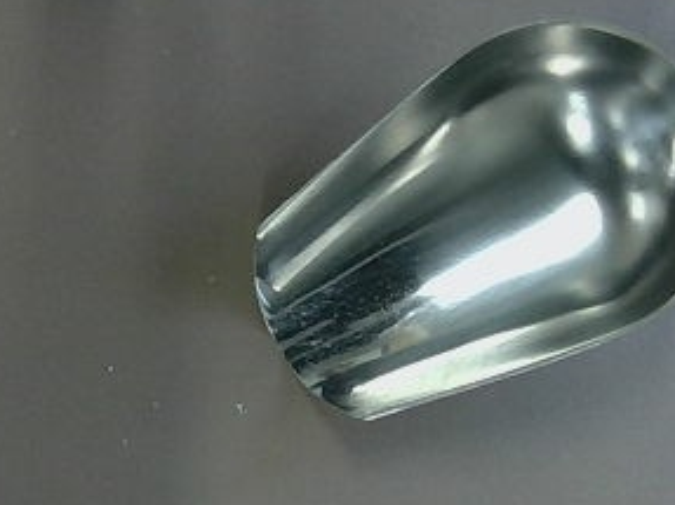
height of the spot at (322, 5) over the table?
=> 0.0cm.
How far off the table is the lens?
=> 35.7cm.
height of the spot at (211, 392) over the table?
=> 0.0cm.
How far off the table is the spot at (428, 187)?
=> 2.6cm.
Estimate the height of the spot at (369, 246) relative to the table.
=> 2.1cm.
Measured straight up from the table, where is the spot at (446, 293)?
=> 2.0cm.
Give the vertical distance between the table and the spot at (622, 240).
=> 2.7cm.
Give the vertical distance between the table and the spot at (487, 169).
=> 2.7cm.
